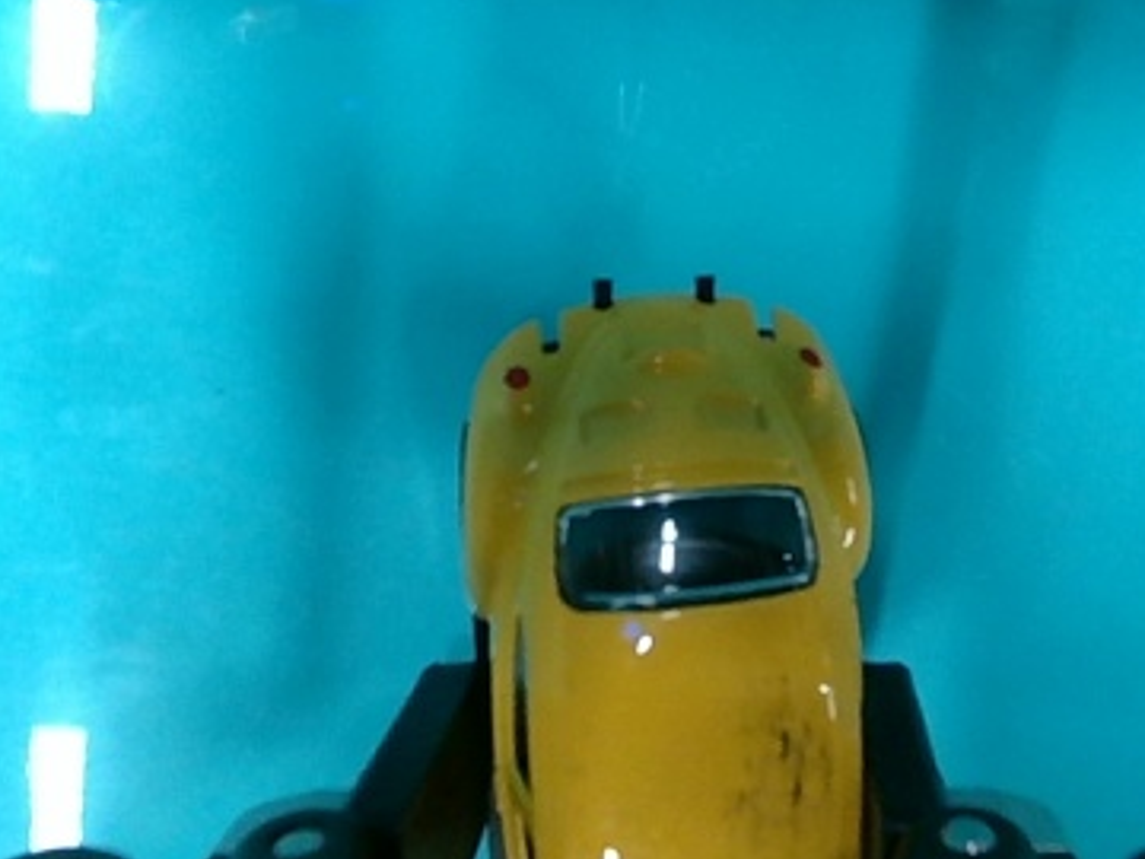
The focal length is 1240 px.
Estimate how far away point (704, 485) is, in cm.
12.5
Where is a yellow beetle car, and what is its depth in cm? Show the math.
Pixel: (663, 456)
Edge pixels: (491, 644), (860, 644)
Apparent size = 860 - 491 = 369 px
Physical size ≈ 3.9 cm
Depth = focal length * physical size / apparent size = 1240 * 3.9 / 369 = 13.1 cm
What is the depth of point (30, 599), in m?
0.158
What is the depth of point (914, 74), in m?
0.171
